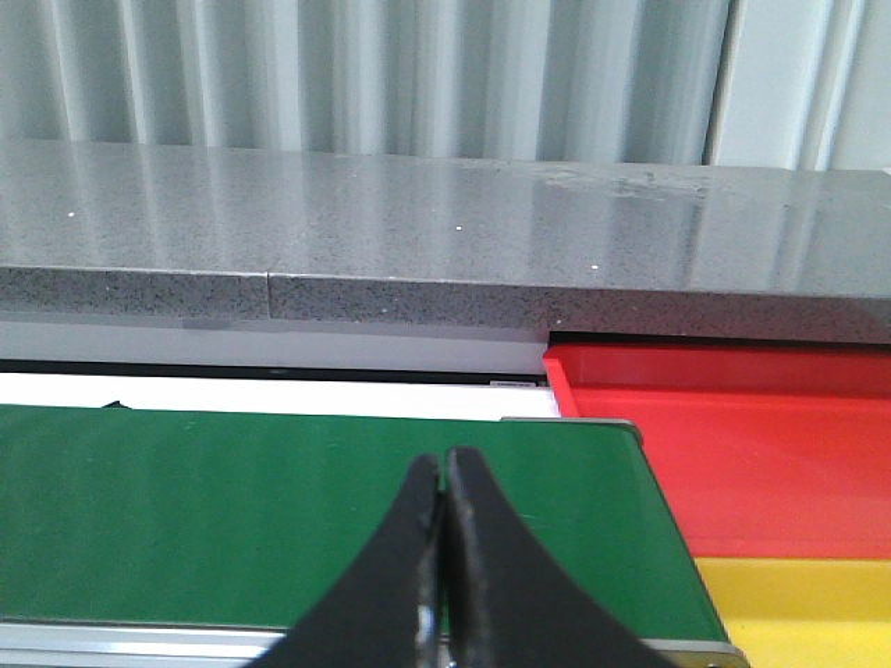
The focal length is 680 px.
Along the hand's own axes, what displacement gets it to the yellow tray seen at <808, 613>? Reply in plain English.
The hand-frame displacement from the fingertips to the yellow tray seen at <808, 613> is 7.0 inches to the right, 7.3 inches down and 6.8 inches forward.
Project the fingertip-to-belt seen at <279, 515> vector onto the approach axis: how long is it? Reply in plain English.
For the fingertips to be even with the belt seen at <279, 515>, the arm must advance 6.2 inches.
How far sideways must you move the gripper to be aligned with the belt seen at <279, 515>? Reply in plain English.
Measured left/right from the fingertips, the belt seen at <279, 515> sits 3.0 inches to the left.
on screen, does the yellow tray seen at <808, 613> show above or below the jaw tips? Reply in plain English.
The yellow tray seen at <808, 613> appears below the jaw tips in the image.
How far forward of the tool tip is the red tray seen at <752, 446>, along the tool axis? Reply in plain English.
For the fingertips to be even with the red tray seen at <752, 446>, the arm must advance 13.0 inches.
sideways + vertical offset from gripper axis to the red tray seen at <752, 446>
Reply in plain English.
The alignment correction needed for the red tray seen at <752, 446> in the tool frame is 8.5 inches to the right and 7.3 inches down.
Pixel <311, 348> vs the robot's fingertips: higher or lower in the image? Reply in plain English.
In the image, pixel <311, 348> appears higher than the robot's fingertips.
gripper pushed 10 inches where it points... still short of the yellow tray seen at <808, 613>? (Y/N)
N
